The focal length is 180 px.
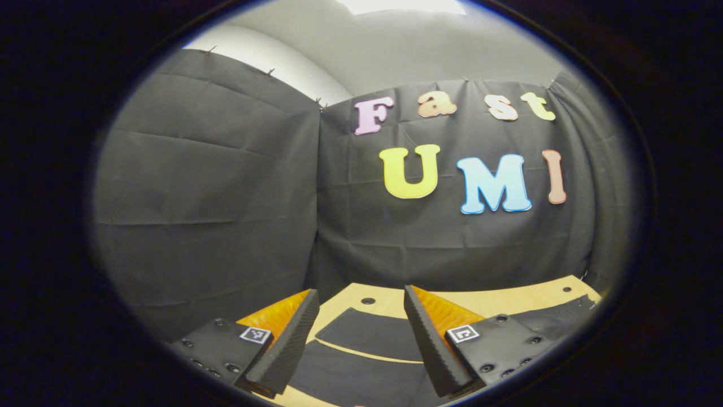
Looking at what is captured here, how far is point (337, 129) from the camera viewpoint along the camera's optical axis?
131.7cm

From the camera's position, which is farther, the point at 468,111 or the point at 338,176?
the point at 338,176

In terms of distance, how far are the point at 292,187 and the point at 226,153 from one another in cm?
54.2

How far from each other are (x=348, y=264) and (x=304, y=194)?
2.152 ft

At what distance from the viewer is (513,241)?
0.633m

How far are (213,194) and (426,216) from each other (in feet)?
3.694

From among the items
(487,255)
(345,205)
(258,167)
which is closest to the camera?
(487,255)

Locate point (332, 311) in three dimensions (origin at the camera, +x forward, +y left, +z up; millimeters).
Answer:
(581, 106, -452)

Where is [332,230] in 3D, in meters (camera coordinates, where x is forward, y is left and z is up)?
(1.265, 0.197, -0.182)

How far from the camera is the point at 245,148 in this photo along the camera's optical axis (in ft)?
2.795

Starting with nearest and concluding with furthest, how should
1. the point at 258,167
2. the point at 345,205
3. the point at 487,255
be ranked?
the point at 487,255 < the point at 258,167 < the point at 345,205

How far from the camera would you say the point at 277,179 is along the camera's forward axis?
1.075 metres

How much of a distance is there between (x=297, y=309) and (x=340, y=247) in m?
1.134

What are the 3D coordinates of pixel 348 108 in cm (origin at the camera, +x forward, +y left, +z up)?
(126.4, 9.6, 91.9)

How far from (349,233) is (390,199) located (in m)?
0.378

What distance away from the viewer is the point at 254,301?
0.814m

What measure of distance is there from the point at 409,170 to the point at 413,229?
0.378 m

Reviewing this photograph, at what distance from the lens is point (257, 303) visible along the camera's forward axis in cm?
82.7

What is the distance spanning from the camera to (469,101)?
2.522 feet

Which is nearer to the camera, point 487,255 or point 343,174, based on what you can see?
point 487,255

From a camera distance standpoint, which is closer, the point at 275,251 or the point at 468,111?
the point at 468,111

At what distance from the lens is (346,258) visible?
1.185 metres

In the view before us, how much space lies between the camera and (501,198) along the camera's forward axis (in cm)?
69.0
